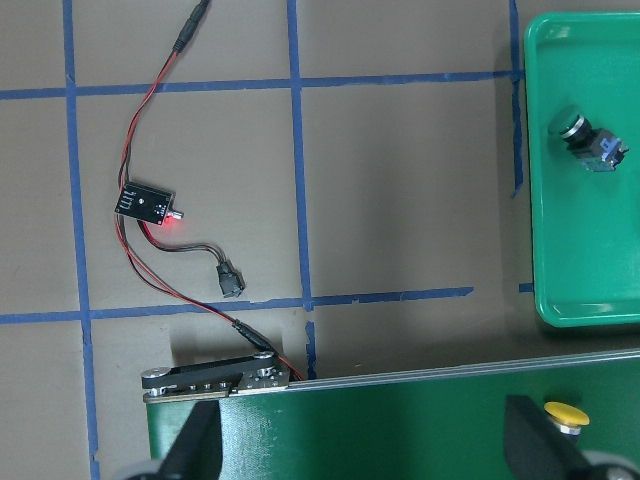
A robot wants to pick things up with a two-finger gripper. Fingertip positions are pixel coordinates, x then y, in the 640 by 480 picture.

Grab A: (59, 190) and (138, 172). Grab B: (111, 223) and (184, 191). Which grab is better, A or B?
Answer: B

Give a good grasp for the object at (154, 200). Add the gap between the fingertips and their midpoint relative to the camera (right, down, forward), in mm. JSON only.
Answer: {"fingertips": [[144, 230], [160, 180]], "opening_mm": 56, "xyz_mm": [-181, -39, 494]}

